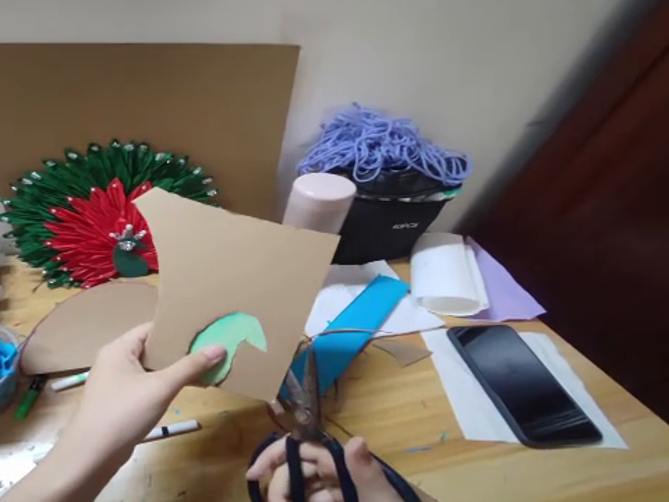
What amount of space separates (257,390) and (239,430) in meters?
0.112

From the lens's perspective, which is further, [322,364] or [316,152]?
[316,152]

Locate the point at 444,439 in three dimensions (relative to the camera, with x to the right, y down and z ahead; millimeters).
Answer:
(90, 217, 411)

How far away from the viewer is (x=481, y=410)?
1.466ft

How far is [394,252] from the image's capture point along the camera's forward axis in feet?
1.958

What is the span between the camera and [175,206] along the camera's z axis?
0.966 ft

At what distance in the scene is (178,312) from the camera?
27.2cm

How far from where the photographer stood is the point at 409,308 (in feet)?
1.771

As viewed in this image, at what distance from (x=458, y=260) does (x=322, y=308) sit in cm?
19.3

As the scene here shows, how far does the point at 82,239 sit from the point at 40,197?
2.79 inches

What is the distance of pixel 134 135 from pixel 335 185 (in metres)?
0.211

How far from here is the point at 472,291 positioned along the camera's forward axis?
1.819 ft

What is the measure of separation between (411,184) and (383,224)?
71 mm

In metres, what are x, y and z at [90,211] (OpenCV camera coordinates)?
(-0.256, -0.058, 0.424)

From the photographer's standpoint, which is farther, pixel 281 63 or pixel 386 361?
pixel 386 361

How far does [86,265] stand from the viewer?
0.442m

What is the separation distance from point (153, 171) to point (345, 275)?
0.280m

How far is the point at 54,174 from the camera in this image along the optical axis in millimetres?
394

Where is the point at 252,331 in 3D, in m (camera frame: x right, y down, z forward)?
(-0.054, 0.071, 0.287)

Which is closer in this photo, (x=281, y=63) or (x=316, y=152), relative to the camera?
(x=281, y=63)

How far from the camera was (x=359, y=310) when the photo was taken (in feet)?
1.692
